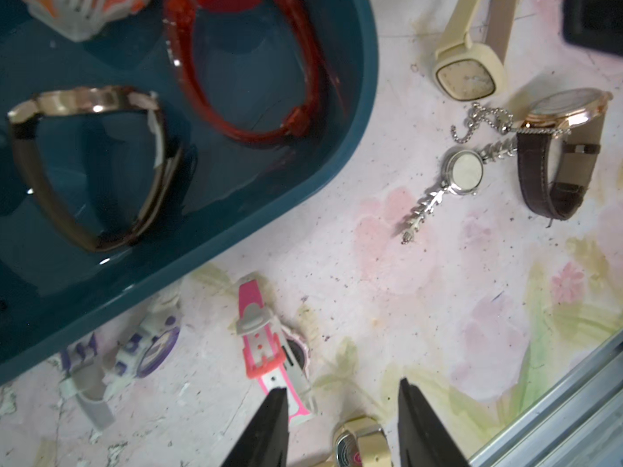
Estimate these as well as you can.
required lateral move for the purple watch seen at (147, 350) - left
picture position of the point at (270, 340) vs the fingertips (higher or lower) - higher
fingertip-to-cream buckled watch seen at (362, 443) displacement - 0.01 metres to the right, 0.07 metres down, 0.03 metres forward
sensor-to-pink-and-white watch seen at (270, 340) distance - 0.15 metres
